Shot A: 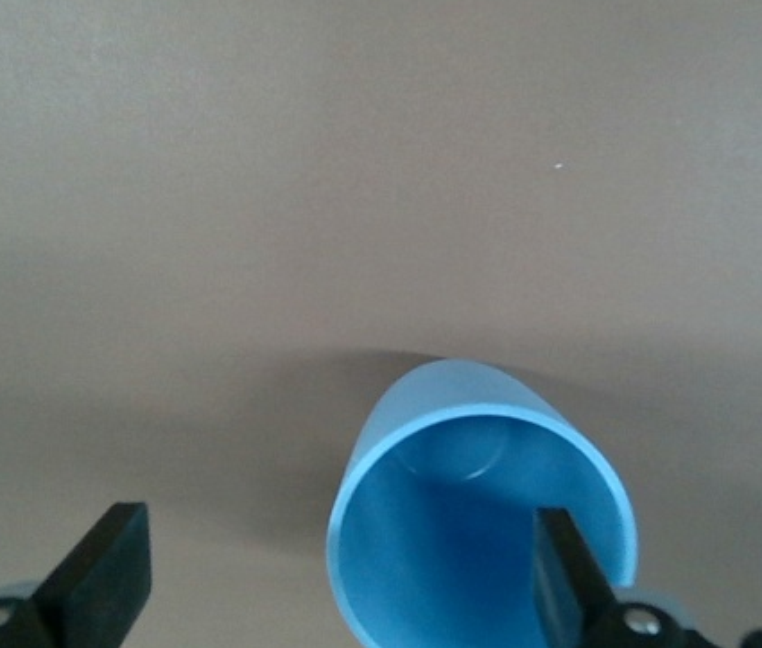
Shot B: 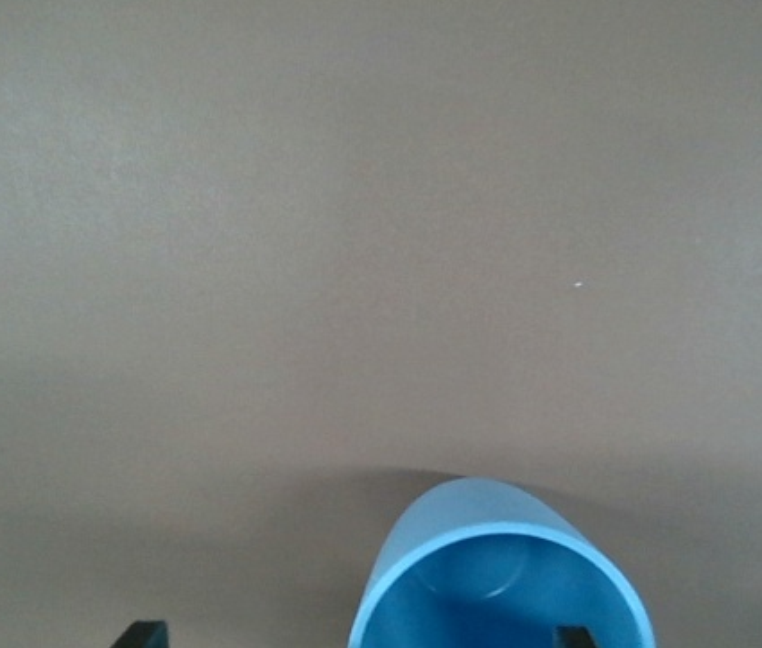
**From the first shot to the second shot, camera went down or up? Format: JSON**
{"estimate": "up"}

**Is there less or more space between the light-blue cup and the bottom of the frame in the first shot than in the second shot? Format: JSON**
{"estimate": "more"}

